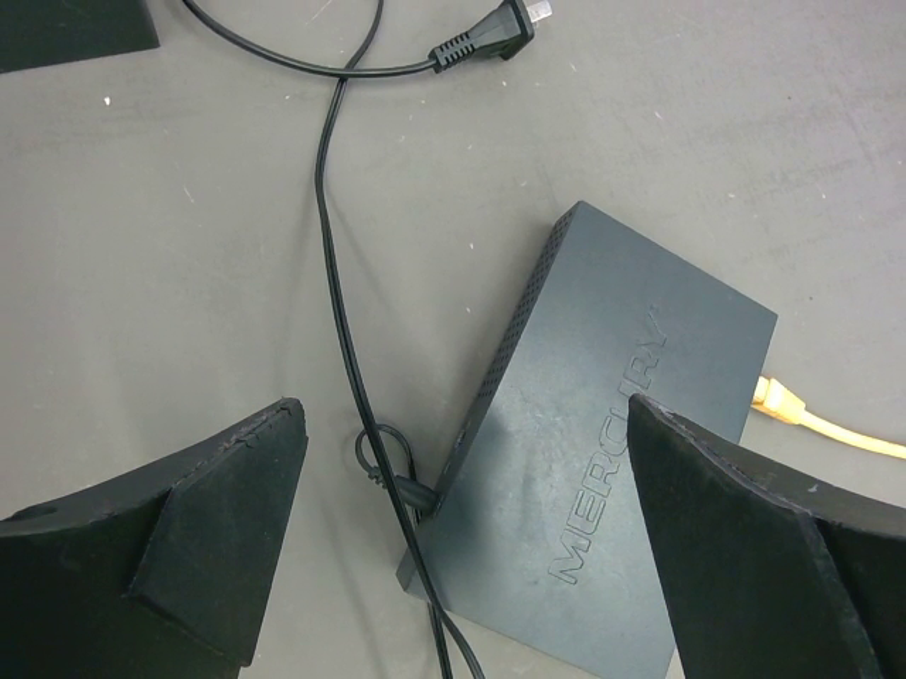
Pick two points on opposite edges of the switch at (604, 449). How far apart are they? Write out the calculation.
Real size ≈ 15.5 cm
Endpoints: (525, 643), (683, 260)
Apparent size = sqrt((683 - 525)^2 + (643 - 260)^2) = 414 px
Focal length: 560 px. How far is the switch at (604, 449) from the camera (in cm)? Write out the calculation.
Depth = focal length * real size / apparent size = 560 * 15.5 / 414 = 21.0 cm
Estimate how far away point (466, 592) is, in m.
0.182
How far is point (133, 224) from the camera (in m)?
0.205
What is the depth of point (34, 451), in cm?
18.5
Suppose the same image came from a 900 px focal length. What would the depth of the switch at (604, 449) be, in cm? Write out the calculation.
Depth = focal length * real size / apparent size = 900 * 15.5 / 414 = 33.7 cm
